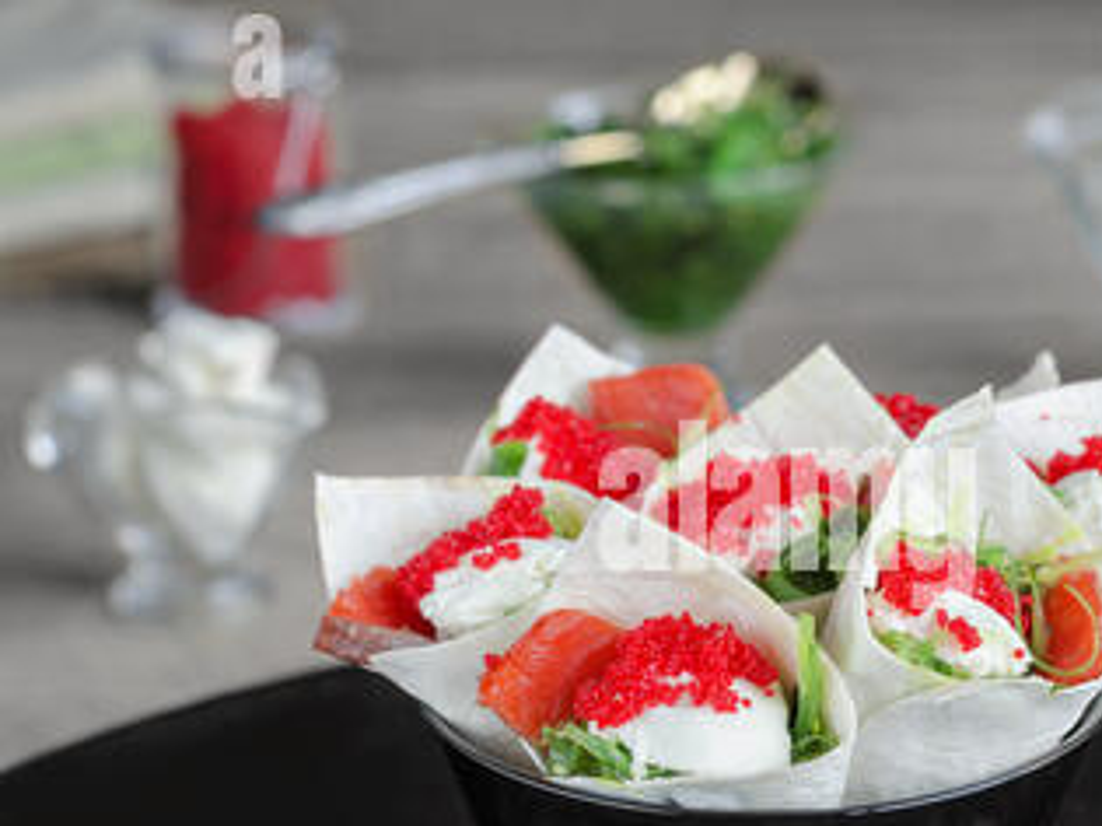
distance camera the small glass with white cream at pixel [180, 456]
93.4 cm.
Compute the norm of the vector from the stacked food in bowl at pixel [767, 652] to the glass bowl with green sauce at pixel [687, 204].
46.2 cm.
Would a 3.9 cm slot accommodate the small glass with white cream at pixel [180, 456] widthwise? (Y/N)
N.
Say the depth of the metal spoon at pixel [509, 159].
105.9 cm.
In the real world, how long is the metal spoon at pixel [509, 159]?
17.9 cm.
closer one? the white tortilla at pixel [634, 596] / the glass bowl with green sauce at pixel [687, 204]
The white tortilla.
